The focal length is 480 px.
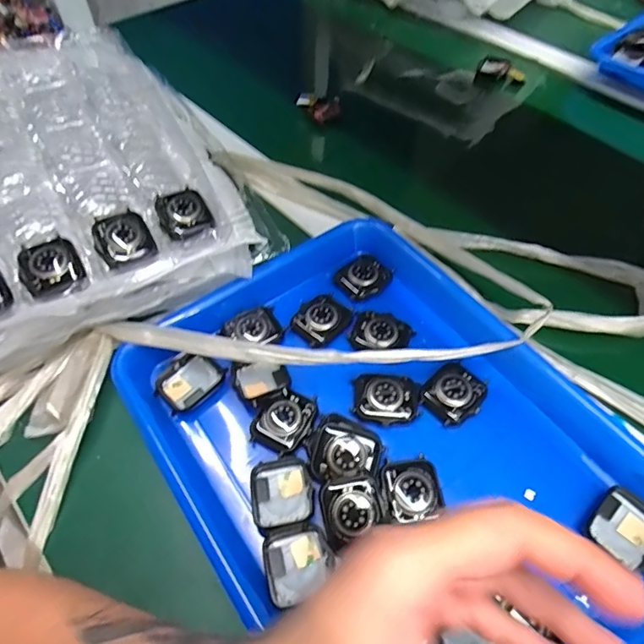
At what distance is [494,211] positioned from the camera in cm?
95.8

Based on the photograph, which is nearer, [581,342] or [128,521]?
[128,521]

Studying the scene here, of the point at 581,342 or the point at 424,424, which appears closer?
the point at 424,424

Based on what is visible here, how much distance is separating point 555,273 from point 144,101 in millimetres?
398

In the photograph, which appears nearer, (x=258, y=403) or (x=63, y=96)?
(x=258, y=403)

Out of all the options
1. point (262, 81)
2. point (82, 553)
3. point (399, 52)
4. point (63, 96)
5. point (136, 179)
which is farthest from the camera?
point (262, 81)

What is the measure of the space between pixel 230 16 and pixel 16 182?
773 mm

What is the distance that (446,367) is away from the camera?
13.86 inches

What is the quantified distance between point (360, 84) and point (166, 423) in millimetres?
744

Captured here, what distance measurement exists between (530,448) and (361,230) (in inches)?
8.37

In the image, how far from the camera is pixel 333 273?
40.7cm

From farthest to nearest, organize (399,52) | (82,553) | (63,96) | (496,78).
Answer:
1. (399,52)
2. (496,78)
3. (63,96)
4. (82,553)

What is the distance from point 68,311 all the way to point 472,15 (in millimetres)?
655

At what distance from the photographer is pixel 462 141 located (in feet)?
2.724

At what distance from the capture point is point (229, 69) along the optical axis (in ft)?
3.371

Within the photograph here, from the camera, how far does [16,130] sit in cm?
40.0

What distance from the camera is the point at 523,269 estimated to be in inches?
17.14

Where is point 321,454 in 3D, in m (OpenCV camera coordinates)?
(0.000, 0.085, 0.307)

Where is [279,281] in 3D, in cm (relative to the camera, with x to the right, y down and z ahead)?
(-3.5, -3.4, 39.4)

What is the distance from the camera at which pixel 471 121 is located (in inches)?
32.72

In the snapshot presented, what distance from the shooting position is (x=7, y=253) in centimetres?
33.9

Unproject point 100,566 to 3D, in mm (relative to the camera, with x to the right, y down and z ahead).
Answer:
(-141, 155, 304)

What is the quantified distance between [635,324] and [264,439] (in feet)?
0.961
